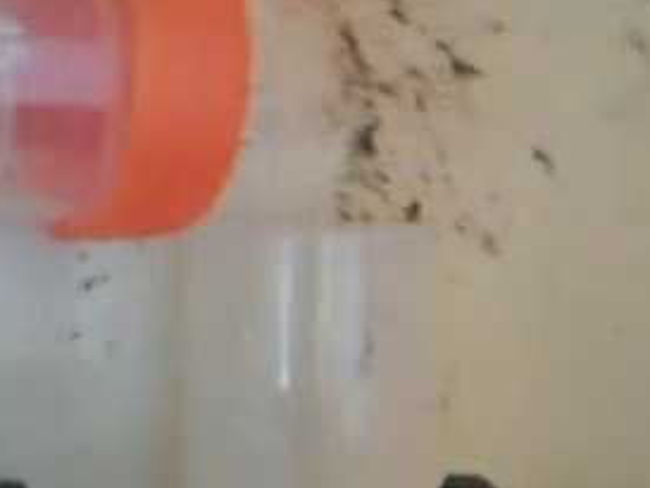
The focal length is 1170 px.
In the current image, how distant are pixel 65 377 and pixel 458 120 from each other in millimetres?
52

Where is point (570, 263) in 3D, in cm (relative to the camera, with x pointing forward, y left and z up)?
(12.8, -2.6, -0.2)

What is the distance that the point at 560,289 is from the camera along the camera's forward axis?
0.13 meters

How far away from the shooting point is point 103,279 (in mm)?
125

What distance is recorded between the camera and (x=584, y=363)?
5.10 inches

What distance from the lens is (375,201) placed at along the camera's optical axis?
141mm

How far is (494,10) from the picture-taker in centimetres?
12.0

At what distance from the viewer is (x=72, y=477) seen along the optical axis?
0.410ft

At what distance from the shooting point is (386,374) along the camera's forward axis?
14.3 centimetres

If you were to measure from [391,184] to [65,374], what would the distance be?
1.77 inches

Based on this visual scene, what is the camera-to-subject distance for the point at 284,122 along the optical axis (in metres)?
0.13

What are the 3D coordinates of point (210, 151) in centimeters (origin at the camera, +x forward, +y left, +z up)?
(11.1, 1.1, 0.9)

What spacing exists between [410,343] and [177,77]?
0.172 feet

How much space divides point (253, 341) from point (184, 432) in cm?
1.3

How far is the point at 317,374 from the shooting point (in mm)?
139

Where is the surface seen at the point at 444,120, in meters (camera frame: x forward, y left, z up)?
(0.134, -0.013, 0.014)

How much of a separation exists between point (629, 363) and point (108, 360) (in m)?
0.06

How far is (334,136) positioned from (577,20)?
33 millimetres
